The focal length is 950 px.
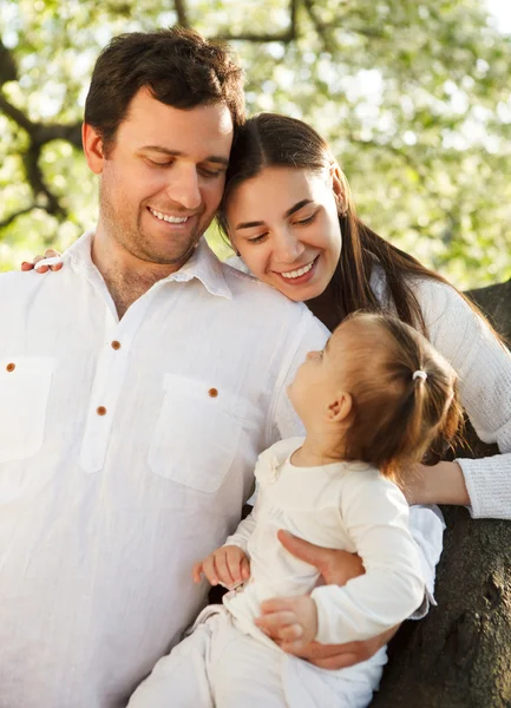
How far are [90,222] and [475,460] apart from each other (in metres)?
7.00

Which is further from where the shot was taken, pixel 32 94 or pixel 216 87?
pixel 32 94

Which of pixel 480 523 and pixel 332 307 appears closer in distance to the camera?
pixel 480 523

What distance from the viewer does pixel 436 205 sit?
9164 millimetres

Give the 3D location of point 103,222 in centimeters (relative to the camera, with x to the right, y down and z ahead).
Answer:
(-46, -39, 284)

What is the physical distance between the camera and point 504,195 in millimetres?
8992

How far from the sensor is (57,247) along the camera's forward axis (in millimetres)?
8938

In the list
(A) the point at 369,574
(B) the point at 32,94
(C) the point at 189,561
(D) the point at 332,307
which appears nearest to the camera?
(A) the point at 369,574

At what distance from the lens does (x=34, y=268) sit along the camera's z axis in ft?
9.23

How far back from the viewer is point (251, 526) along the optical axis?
2.40m

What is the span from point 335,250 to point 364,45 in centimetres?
604

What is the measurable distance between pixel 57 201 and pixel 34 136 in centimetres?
77

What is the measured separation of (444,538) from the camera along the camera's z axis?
2551 mm

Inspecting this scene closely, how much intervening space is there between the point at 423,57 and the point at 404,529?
6.83m

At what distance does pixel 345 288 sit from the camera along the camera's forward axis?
9.68ft

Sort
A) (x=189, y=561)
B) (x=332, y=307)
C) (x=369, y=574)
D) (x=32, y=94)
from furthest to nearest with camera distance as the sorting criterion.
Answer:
(x=32, y=94) → (x=332, y=307) → (x=189, y=561) → (x=369, y=574)

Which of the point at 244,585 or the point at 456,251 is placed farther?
the point at 456,251

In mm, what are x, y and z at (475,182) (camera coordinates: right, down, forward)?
(2065, -1615, 8922)

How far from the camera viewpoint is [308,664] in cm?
206

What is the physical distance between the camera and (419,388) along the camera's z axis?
207 cm

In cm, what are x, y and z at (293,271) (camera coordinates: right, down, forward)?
(11, -24, 275)

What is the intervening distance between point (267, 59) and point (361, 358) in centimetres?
701

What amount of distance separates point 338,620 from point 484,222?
788cm
